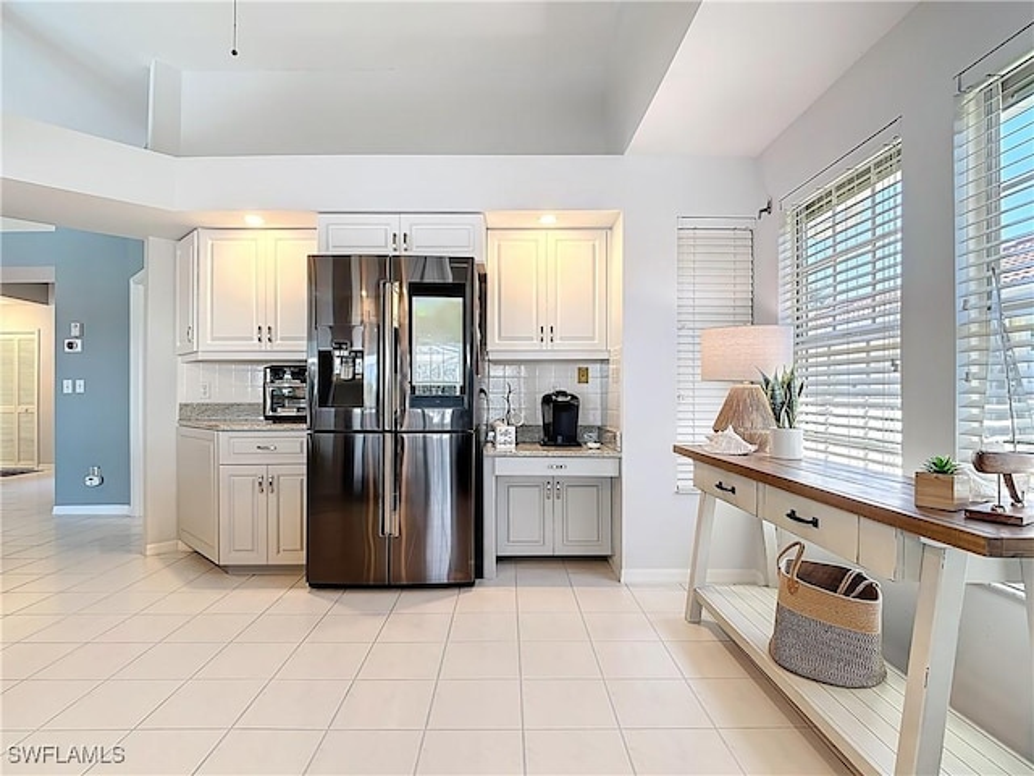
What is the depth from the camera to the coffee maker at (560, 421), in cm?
379.7
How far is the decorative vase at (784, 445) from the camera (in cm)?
244.2
